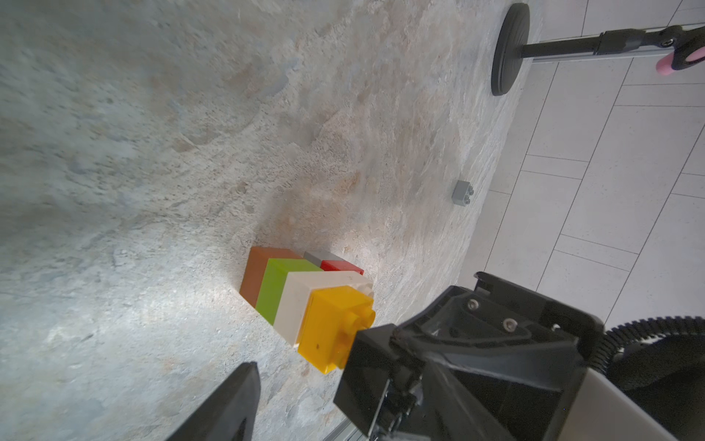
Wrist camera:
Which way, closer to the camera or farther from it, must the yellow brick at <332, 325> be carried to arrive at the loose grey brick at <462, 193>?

farther

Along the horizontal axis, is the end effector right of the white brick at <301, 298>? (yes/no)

yes

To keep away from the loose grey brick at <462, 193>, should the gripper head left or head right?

left

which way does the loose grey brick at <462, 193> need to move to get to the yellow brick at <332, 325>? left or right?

left

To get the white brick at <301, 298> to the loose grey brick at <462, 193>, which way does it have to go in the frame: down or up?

up

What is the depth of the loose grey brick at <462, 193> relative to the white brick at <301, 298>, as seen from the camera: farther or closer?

farther

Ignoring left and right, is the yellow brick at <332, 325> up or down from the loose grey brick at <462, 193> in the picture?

down

